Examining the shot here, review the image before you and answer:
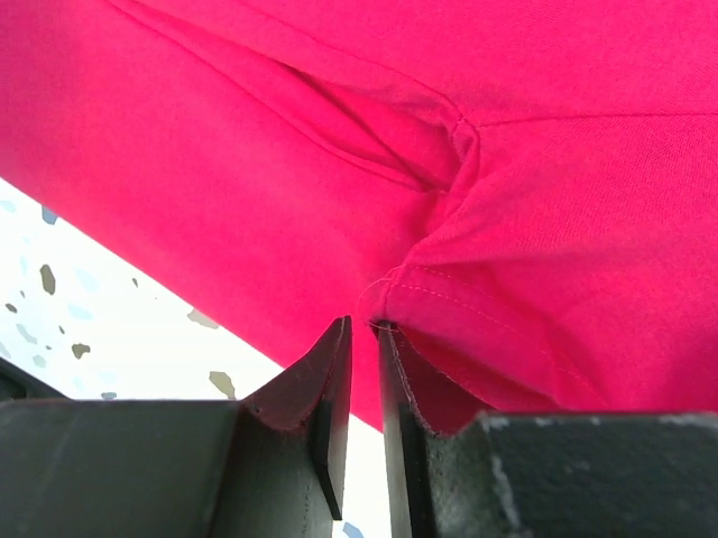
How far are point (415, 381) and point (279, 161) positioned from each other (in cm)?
10.2

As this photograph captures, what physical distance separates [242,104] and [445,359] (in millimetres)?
116

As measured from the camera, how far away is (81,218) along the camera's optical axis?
22.3 centimetres

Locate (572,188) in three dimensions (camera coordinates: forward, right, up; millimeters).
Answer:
(119, 56, 24)

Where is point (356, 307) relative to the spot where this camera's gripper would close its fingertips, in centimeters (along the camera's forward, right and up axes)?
(2.3, -0.3, 0.6)

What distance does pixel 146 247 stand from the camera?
0.692 feet

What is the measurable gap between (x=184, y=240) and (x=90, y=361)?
0.136 metres

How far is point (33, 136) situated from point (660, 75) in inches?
10.33

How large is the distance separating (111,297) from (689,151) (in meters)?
0.264

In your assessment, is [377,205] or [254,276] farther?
[254,276]

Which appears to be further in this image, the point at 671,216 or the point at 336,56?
the point at 336,56

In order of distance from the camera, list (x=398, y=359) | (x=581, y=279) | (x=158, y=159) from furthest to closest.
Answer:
1. (x=158, y=159)
2. (x=581, y=279)
3. (x=398, y=359)

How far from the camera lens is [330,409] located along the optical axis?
7.8 centimetres

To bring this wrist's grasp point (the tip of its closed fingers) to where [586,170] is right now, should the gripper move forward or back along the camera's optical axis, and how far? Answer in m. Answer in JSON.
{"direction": "back", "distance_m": 0.032}

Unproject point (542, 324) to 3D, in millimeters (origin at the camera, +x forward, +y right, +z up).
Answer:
(143, 57, -16)

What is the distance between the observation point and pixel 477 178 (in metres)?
0.129

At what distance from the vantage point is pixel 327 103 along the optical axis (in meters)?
0.151

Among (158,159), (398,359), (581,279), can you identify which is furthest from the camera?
(158,159)

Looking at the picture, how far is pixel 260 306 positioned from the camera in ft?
0.643

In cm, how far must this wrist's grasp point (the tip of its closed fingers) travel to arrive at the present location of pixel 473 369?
3.9

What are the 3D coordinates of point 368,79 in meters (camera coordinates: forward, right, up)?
(0.135, 0.000, 0.060)

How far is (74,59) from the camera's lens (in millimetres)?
190

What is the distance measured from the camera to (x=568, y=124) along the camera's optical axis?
0.383 feet

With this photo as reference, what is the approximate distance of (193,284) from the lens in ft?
0.681

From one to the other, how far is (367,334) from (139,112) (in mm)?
134

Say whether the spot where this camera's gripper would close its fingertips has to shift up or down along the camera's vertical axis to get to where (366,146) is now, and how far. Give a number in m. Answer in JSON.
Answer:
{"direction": "up", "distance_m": 0.062}
